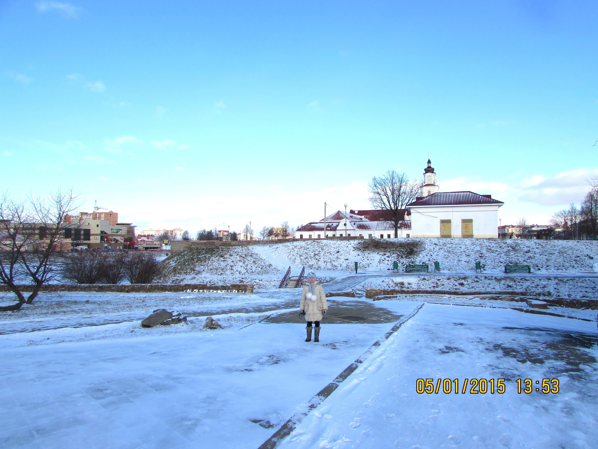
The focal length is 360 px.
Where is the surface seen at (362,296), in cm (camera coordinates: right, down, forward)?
(328, 371, 1841)

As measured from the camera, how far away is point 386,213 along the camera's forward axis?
6812 centimetres

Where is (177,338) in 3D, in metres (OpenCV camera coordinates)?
(-2.83, 2.65, 8.32)

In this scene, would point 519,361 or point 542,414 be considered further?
point 519,361

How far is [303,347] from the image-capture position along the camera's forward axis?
7.28m

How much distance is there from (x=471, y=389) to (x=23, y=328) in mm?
11426

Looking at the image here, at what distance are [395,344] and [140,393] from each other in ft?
16.1

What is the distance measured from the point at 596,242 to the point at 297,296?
104ft

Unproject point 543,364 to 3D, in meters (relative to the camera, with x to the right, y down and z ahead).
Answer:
(4.09, 2.34, 5.98)

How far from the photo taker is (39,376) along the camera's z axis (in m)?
5.29

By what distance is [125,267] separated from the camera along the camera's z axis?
26.9 meters

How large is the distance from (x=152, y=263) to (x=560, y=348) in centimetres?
2700

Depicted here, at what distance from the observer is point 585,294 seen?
65.8ft

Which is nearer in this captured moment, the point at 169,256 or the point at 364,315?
the point at 364,315

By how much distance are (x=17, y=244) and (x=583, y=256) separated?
39470mm

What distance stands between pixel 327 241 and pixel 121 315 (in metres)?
32.3

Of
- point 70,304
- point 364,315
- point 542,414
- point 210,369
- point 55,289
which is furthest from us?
point 55,289

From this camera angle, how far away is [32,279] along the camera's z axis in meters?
18.3

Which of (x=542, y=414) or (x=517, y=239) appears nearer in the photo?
(x=542, y=414)

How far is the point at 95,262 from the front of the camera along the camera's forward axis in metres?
26.0

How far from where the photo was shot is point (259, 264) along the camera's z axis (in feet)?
126

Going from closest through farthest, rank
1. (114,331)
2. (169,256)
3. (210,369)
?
(210,369)
(114,331)
(169,256)

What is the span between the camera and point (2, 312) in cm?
1396
